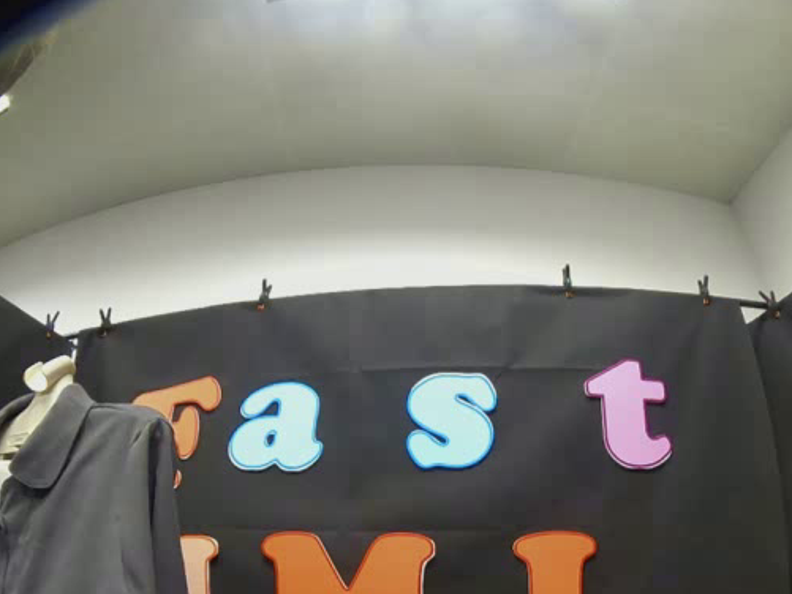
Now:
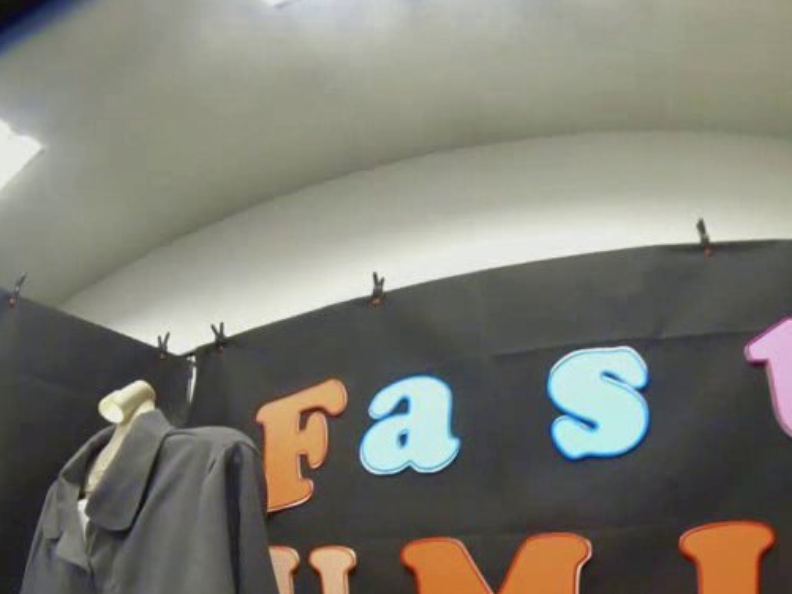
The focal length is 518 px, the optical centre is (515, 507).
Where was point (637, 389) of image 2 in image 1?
[486, 411]
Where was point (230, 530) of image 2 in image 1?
[149, 494]
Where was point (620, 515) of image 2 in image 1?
[462, 521]
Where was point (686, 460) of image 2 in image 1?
[524, 476]
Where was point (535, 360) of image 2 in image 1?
[398, 378]
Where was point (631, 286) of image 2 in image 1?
[494, 319]
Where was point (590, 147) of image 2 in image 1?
[486, 181]
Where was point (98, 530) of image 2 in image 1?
[17, 488]
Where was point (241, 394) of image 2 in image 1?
[118, 381]
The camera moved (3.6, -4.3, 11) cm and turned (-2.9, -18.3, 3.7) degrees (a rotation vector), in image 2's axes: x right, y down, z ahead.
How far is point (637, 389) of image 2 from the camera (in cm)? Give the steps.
In image 1: (486, 411)
Lens distortion: too large to triangulate
Depth by eye ≈ 98.2 cm
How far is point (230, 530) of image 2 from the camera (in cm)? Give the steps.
In image 1: (149, 494)
Lens distortion: too large to triangulate
Depth by eye ≈ 40.0 cm
